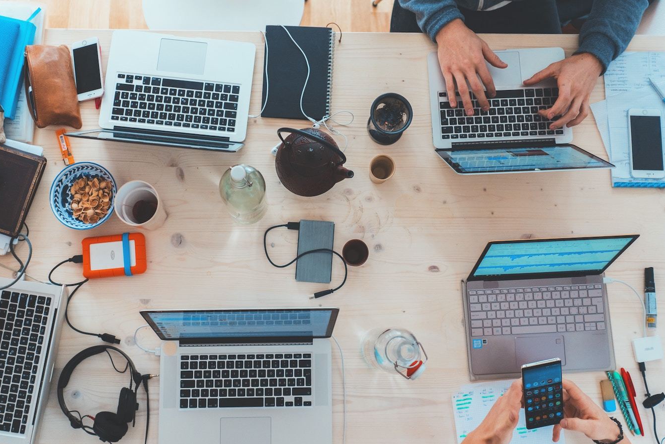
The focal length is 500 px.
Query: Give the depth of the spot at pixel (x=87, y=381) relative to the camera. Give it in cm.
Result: 102 centimeters.
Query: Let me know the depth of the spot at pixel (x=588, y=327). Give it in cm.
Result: 104 centimeters.
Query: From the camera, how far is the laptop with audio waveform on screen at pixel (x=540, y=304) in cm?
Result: 103 centimeters.
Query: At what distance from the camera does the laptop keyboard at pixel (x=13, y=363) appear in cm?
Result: 98 centimeters.
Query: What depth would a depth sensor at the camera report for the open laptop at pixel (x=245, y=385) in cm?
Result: 100 centimeters.
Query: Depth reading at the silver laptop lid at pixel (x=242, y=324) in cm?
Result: 95 centimeters.
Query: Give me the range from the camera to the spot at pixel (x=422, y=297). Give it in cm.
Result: 105 centimeters.
